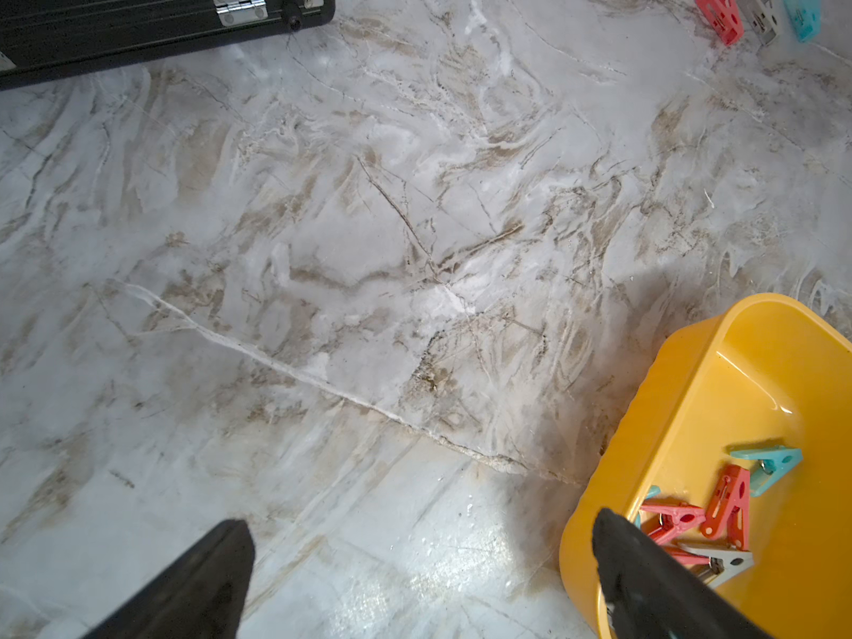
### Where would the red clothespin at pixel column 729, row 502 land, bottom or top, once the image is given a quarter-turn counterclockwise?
top

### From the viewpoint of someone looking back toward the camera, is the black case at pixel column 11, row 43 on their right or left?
right

